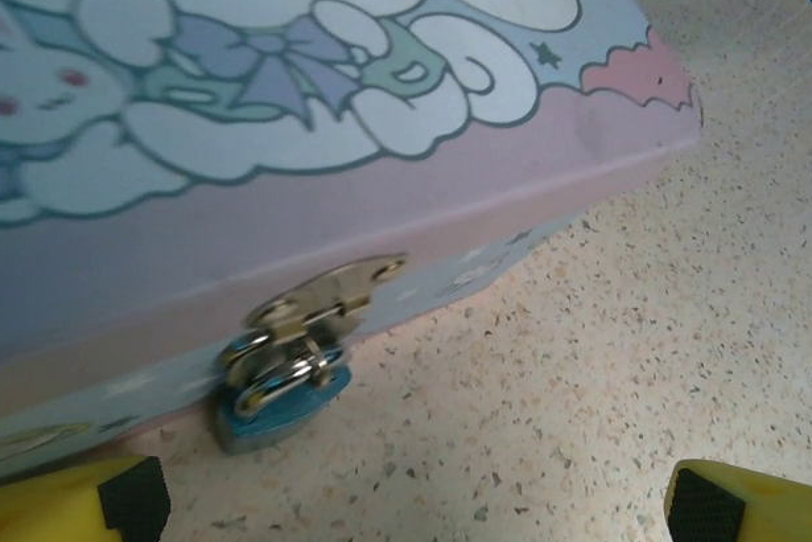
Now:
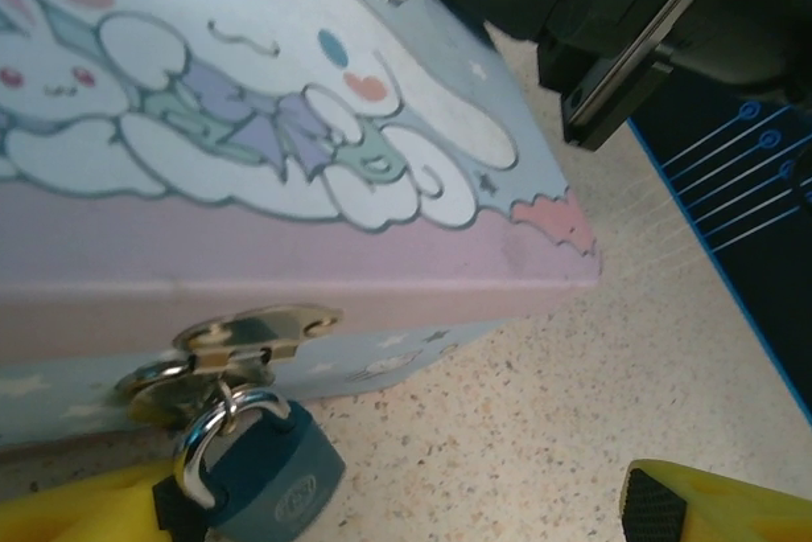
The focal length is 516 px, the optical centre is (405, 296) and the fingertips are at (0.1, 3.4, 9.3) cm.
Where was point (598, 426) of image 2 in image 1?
[701, 279]
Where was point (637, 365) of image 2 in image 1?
[753, 208]
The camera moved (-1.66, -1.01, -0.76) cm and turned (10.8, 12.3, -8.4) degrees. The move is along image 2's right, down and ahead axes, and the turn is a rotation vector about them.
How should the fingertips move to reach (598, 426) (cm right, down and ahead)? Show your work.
In image 1: (701, 279)
Lens distortion: small
Corrected for the turn = (701, 279) rotated by (-10.8, -12.3, 8.4) degrees = (565, 407)
Parallax in x = 565 - 598 = -33 px
Pixels from centre = 565 - 405 = 160 px
Depth = (focal length * move right - pixels from centre * move ahead) / parallax = (516 * (-1.66) - 160 * (-0.76)) / (-33) = (-856.56 - (-121.6)) / (-33) = -734.96 / (-33) = 22.3 cm
Right of the camera = (x - centre x) * depth / focal length = (598 - 405) * 22.3 / 516 = 8.3 cm
Down from the camera = (y - centre y) * depth / focal length = (426 - 296) * 22.3 / 516 = 5.6 cm
Offset = (right, down, depth) - fingertips = (8.3, 5.6, 22.3) - (0.1, 3.4, 9.3) = (8.2, 2.2, 13.0) cm
Between the fingers? no
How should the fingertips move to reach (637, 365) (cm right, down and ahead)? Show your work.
In image 1: (753, 208)
Lens distortion: small, but there's too little parallax to triangulate reliably
Depth ≈ 28.0 cm
Right of the camera = (x - centre x) * depth / focal length = (637 - 405) * 28.0 / 516 = 12.6 cm
Down from the camera = (y - centre y) * depth / focal length = (365 - 296) * 28.0 / 516 = 3.7 cm
Offset = (right, down, depth) - fingertips = (12.6, 3.7, 28.0) - (0.1, 3.4, 9.3) = (12.5, 0.3, 18.7) cm
Between the fingers? no
